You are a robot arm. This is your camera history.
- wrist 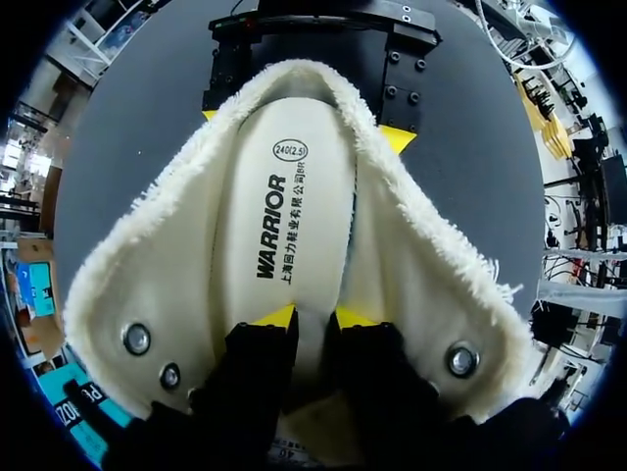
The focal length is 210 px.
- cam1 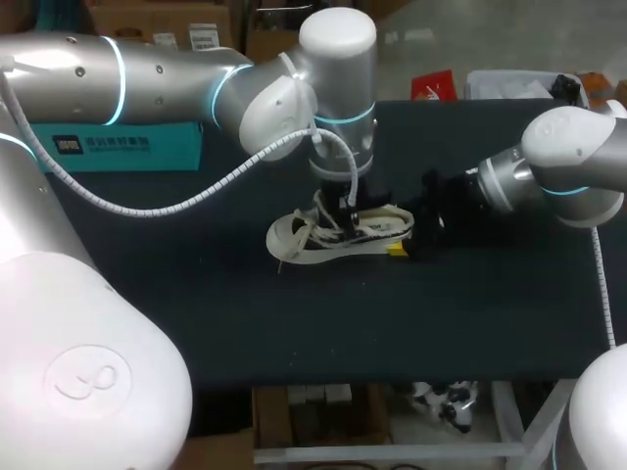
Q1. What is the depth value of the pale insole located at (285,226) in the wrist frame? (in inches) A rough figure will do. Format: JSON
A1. {"answer_in": 4}

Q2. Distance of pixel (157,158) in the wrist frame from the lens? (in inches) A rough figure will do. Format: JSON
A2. {"answer_in": 5}

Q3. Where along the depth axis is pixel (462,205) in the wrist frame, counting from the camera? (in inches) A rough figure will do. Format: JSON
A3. {"answer_in": 5}

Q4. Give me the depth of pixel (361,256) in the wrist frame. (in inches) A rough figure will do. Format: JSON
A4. {"answer_in": 4}

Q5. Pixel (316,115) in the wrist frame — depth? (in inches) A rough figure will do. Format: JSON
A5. {"answer_in": 4}

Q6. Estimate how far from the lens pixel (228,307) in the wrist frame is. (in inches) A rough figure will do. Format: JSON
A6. {"answer_in": 4}

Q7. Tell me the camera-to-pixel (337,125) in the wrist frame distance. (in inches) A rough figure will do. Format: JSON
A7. {"answer_in": 4}

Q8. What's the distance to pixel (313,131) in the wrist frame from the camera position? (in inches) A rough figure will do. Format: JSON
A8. {"answer_in": 4}

